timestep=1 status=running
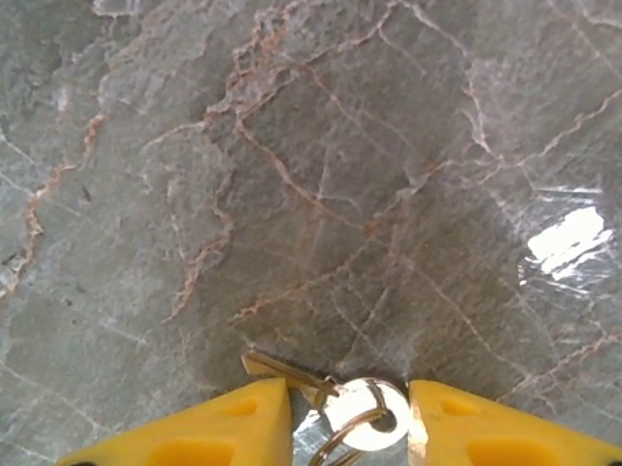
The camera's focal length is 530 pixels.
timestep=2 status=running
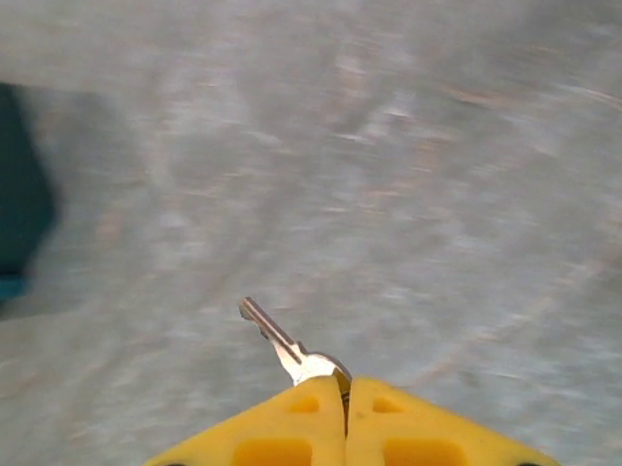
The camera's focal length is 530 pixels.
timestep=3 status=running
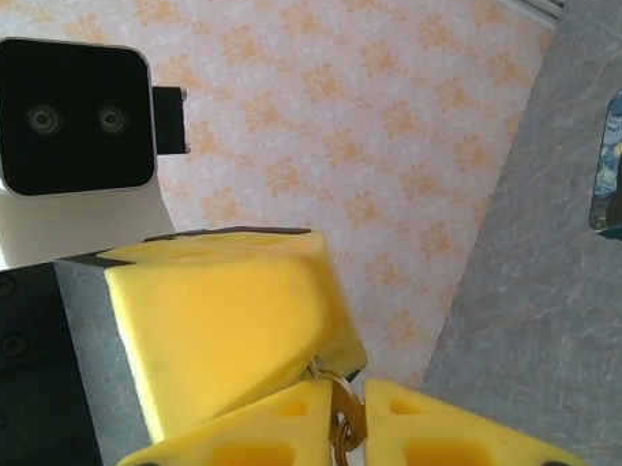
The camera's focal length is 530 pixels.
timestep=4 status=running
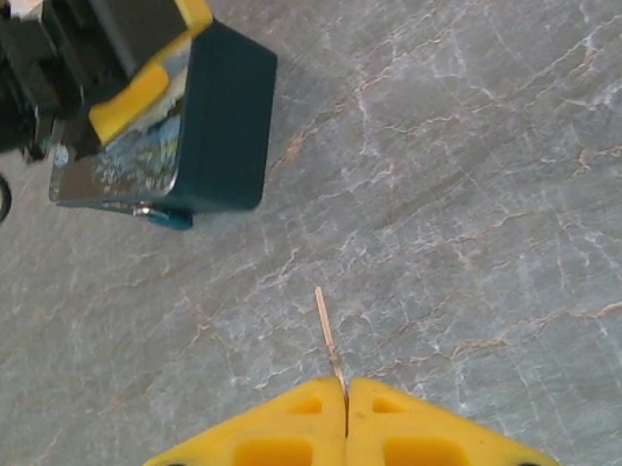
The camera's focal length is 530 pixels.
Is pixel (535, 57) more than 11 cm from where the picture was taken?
Yes.
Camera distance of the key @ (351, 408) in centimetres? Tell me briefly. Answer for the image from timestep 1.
Approximately 9.3 cm.
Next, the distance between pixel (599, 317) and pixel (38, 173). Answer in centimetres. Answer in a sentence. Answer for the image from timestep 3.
They're about 45.9 cm apart.
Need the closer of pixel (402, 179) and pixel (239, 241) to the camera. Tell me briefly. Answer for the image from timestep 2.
Closer: pixel (402, 179)
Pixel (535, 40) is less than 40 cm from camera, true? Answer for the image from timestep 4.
Yes.
